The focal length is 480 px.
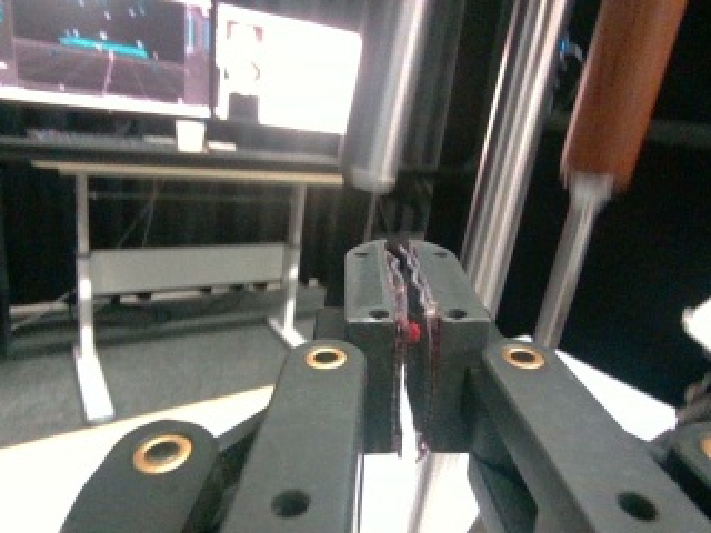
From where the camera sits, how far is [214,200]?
2.04m

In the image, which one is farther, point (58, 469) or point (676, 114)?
point (676, 114)

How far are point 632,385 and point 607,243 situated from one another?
0.38 m

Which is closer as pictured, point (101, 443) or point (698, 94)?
point (101, 443)

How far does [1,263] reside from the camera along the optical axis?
1378 mm

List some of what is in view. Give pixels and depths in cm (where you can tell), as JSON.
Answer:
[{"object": "brown handle", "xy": [621, 83]}, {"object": "pole", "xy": [518, 167], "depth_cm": 17.7}]

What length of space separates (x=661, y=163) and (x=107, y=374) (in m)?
1.76

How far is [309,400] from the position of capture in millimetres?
62

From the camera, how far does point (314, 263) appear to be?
2.40 meters

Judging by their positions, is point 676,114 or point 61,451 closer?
point 61,451

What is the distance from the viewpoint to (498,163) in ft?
0.58

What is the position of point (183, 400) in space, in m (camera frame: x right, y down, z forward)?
(-0.553, 0.431, 1.539)

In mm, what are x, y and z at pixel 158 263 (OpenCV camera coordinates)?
(-667, -11, 1627)

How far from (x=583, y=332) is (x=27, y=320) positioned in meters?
1.96

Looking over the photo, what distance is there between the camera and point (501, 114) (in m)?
0.17

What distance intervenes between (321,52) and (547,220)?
3.115 feet

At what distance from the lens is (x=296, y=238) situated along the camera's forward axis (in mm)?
1828

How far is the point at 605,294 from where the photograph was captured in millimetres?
1326
